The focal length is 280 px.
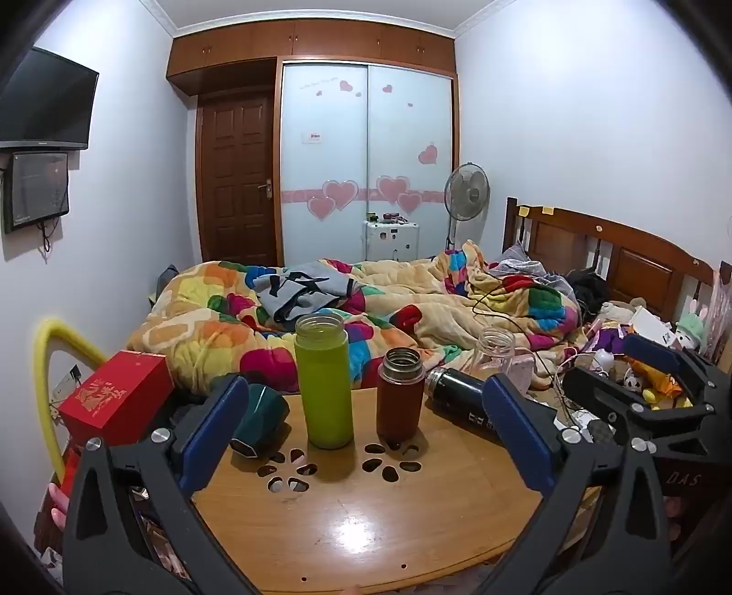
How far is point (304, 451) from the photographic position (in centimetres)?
33.3

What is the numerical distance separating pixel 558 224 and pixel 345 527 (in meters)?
1.622

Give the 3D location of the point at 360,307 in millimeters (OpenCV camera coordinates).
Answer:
(-21, 37, 919)

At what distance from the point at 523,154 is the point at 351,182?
1.337 metres

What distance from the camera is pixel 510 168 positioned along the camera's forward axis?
1.601 m

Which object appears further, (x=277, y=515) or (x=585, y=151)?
(x=585, y=151)

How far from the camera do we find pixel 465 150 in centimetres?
208.1

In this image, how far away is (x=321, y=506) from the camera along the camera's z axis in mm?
252

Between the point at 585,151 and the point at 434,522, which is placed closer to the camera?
the point at 434,522

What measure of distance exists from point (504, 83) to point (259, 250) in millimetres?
2683

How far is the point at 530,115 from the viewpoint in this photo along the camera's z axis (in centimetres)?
126.3

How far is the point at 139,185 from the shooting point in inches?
54.66

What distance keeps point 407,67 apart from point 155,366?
2.607 m

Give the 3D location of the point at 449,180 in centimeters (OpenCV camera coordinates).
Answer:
(56.0, -78.8, 174.8)

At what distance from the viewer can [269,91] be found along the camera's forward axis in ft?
7.027

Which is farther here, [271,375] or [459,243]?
[459,243]

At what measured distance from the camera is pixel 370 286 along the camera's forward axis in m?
1.000

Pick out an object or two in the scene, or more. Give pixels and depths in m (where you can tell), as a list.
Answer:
- dark green cup (258,423): 0.309 m
- round wooden table (347,517): 0.240 m
- brown flask (399,393): 0.322 m
- red box (114,398)
- clear glass jar (494,350)
- lime green flask (323,380): 0.301 m
